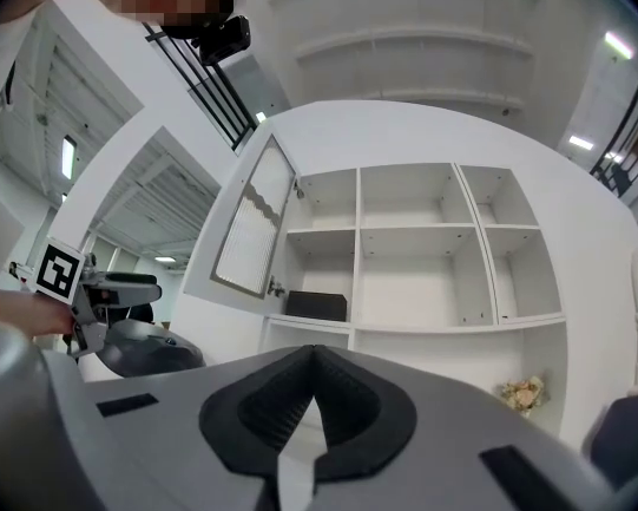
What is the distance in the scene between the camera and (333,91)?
135.04 inches

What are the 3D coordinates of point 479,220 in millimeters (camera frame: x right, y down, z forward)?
(534, -118, 472)

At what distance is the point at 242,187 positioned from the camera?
0.462 metres

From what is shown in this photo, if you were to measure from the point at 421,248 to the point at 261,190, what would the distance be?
0.626 metres

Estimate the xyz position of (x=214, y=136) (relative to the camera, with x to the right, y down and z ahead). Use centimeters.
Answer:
(-101.6, -116.5, 139.1)

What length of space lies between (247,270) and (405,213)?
0.773 m

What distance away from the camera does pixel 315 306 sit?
603 millimetres

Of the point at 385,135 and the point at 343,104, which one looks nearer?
the point at 385,135

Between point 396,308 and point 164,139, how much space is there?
1998 mm

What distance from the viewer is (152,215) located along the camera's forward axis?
2.632m

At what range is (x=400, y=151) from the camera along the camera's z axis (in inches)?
41.25

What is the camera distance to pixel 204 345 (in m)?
0.887

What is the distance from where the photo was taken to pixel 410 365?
56.8 centimetres

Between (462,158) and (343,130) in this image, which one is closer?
(462,158)

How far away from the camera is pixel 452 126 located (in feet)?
3.387

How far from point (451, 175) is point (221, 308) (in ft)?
4.463

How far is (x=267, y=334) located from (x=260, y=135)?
0.669 meters

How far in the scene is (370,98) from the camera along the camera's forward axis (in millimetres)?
3425

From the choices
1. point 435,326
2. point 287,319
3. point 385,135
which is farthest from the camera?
point 385,135

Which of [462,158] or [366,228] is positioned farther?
[462,158]

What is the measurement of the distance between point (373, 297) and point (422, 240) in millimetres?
304

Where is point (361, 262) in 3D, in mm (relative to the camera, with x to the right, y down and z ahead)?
(153, 25, 633)

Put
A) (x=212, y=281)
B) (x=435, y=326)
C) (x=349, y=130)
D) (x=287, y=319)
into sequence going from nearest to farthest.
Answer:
(x=212, y=281) → (x=287, y=319) → (x=435, y=326) → (x=349, y=130)
